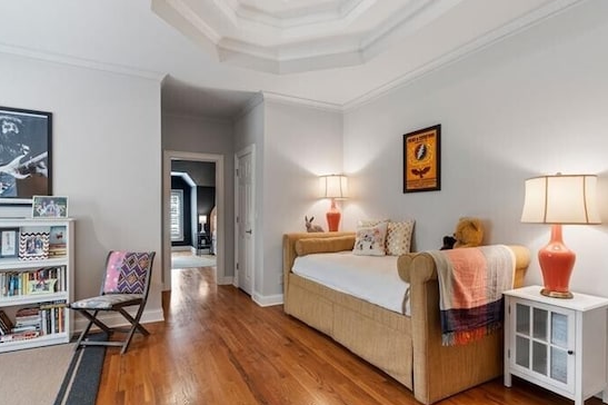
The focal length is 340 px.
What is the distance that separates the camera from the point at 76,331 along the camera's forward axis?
3228 mm

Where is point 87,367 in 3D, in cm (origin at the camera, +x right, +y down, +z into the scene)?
(-156, 119, 252)

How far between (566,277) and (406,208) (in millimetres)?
1732

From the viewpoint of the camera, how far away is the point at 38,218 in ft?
9.44

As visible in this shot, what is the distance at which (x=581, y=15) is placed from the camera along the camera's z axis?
7.00 feet

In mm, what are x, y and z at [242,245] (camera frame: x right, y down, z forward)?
(-872, 616, 4943)

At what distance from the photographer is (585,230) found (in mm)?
2117

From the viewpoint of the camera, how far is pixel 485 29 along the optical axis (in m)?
2.57

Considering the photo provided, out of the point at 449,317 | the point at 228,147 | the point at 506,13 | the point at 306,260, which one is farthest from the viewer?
the point at 228,147

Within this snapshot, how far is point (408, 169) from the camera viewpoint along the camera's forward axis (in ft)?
11.6

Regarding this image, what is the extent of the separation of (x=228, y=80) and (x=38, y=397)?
3.10m

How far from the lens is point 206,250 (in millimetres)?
9563

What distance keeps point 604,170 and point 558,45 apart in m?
0.92

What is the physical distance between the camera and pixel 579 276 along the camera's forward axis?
2.14 meters

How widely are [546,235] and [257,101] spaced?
336 centimetres

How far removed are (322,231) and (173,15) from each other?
9.20 ft

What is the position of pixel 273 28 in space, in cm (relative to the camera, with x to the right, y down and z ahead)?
(-27, -160, 313)

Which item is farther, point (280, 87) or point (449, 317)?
point (280, 87)

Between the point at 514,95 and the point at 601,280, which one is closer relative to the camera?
the point at 601,280

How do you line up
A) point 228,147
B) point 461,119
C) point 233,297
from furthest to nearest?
point 228,147
point 233,297
point 461,119

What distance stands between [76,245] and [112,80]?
1.61 metres

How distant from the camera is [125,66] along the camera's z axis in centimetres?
336

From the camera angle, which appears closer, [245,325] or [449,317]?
[449,317]
